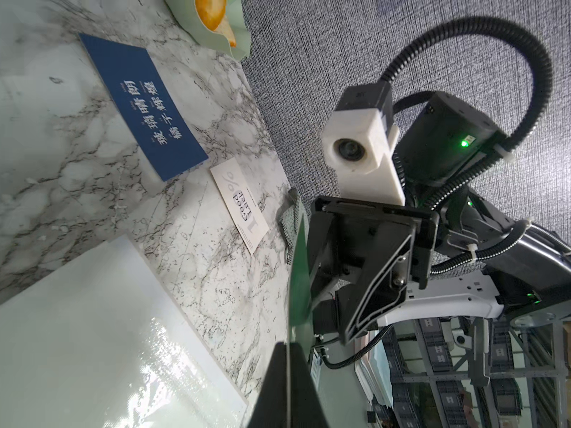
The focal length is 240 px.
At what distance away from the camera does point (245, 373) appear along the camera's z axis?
30.2cm

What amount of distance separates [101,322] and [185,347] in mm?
85

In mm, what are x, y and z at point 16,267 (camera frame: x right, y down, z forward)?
(-164, 31, 144)

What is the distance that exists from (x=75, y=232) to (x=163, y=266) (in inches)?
3.07

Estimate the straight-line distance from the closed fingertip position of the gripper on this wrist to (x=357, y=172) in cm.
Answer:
10.1

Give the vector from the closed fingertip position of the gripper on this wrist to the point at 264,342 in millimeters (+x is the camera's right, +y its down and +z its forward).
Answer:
(-31, 130, 264)

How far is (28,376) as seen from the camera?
0.13 m

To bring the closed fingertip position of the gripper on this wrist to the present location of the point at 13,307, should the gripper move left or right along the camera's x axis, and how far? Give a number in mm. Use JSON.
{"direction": "left", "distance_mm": 151}

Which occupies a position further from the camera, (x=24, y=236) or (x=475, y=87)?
(x=475, y=87)

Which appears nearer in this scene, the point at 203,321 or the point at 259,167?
the point at 203,321

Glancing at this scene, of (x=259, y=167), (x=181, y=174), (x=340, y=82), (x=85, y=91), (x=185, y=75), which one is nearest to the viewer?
(x=85, y=91)

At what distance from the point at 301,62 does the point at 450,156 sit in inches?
20.34

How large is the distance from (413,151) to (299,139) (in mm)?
486

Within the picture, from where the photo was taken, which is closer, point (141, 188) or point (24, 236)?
point (24, 236)

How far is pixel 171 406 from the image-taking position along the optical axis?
0.665ft

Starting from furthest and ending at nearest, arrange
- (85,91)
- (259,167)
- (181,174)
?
(259,167), (181,174), (85,91)

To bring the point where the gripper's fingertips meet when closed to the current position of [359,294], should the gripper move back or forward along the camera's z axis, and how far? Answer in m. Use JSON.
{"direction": "forward", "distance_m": 0.033}

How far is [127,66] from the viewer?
25.9 centimetres

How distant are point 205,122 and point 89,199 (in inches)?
8.52

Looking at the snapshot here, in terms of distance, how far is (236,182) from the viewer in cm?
40.5

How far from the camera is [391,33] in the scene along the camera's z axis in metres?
0.54

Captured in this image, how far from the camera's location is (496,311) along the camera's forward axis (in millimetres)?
389

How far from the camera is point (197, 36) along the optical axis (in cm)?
38.1

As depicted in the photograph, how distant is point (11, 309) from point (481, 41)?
77.6 cm

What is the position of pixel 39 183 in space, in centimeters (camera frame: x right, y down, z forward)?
(-17.1, -2.0, 16.5)

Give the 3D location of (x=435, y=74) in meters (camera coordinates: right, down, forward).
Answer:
(0.336, -0.293, 0.544)

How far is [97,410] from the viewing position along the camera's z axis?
0.16 meters
